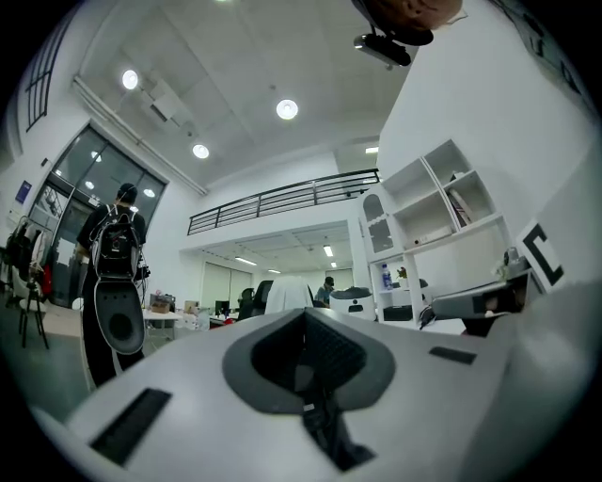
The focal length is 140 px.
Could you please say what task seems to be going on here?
Unclear; no object is visibly being handled.
Report the point-to-point distance between the white garment located at (289, 294) and the spot at (320, 218). No need to be exact. Tell me briefly.
Estimated: 2.3 m.
Estimate how far from the lens the spot at (320, 218) is. No need to be exact. Tell me briefly.
The spot at (320, 218) sits about 2.9 m away.
Judge whether the spot at (406, 169) lies more than 0.7 m away from the camera. Return a boolean.
true
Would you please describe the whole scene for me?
The photo shows a high-ceilinged white room with round ceiling lights and a railed upper level, seen through a wide fisheye lens. A person wearing dark clothes and equipment on their back stands at the left near tall windows and hanging clothes, while white shelves stand on the right. A pale surface with a dark, hollow piece on it fills the foreground, and desks and another person are visible further back.
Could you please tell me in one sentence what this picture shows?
It is a fisheye view of a bright, white-walled office or workshop with a balcony, shelves, desks and a person standing on the left.
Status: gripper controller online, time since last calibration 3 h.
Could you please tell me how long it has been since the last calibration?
It has been 3 hours since the last calibration.
Work out how far the white garment located at (289, 294) is from the camera's viewpoint. No need to be exact. Tell me briefly.
0.7 m or so.
